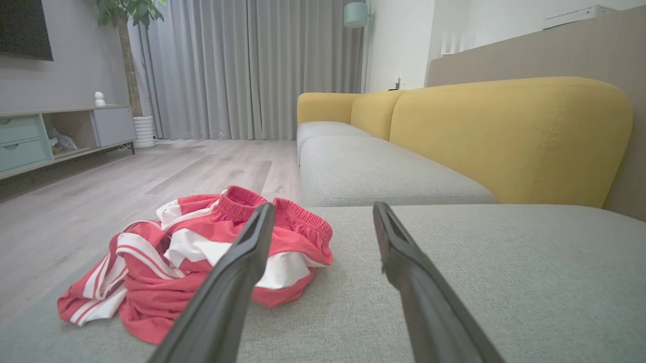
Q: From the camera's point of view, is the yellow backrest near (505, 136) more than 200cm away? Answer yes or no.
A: no
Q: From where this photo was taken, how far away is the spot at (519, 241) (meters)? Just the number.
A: 0.369
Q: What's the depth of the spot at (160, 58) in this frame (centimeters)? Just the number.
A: 321.0
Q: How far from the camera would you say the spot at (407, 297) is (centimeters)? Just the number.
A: 7.5
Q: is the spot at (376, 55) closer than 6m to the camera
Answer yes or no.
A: yes
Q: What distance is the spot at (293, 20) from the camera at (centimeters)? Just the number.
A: 327.5
